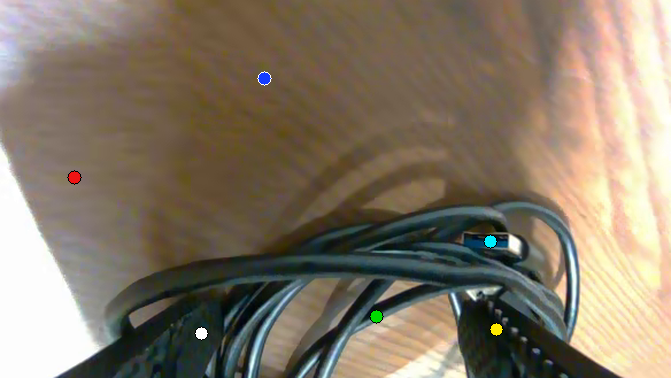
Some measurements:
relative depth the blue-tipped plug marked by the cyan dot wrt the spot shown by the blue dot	4.0 cm
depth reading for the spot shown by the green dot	11.7 cm
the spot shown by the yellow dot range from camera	8.2 cm
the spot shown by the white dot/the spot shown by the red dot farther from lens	the spot shown by the white dot
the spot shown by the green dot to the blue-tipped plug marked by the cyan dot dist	4.3 cm
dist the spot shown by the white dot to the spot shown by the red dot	4.7 cm
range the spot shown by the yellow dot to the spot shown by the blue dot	7.4 cm
